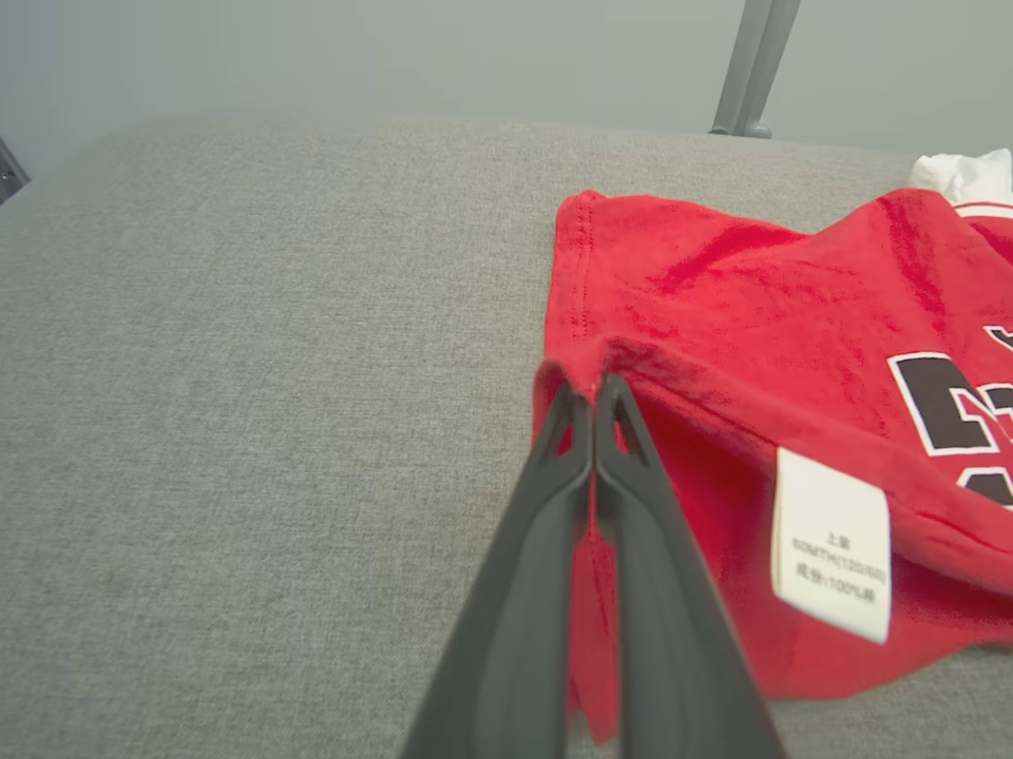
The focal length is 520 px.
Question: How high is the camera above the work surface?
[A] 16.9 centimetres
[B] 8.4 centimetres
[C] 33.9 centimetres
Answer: [A]

